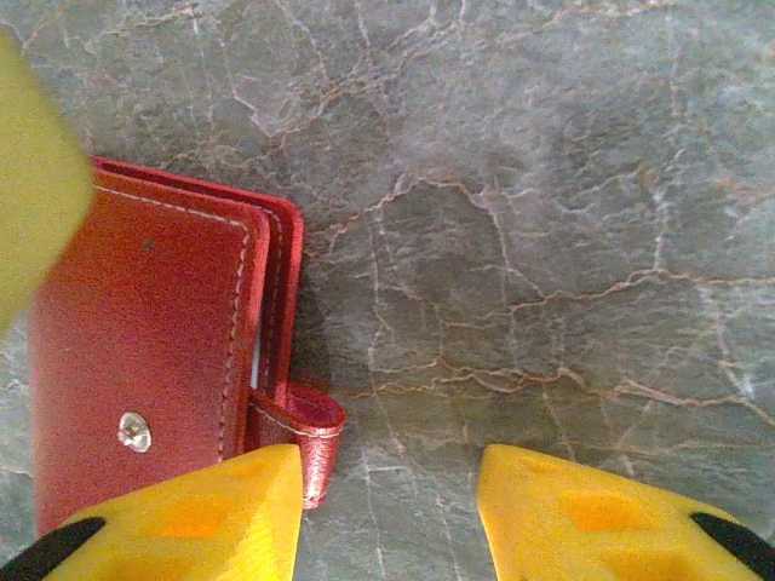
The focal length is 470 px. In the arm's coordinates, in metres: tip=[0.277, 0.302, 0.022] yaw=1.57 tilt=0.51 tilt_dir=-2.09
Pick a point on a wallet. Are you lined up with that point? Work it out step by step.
Wallet: pixel (162, 315)
Where the gripper would land: (407, 448)
Error right in the picture ~ -0.045 m
Error up in the picture ~ 0.028 m
Picture right, in the arm's axes = (cos(yaw), sin(yaw)) = (cos(1.57), sin(1.57)) = (0.001, 1.000)
Picture up, in the arm's axes = (-sin(yaw), cos(yaw)) = (-1.000, 0.001)
Move = error right * picture right + error up * picture up = -0.045 * (0.001, 1.000) + 0.028 * (-1.000, 0.001) = (-0.028, -0.045) m
New position = tip + move = (0.277, 0.302) + (-0.028, -0.045) = (0.249, 0.257) m
Distance to move = sqrt((-0.028)**2 + (-0.045)**2) = 0.053 m
Lined up (within 0.02 m)? 0.053 >= 0.02, so no
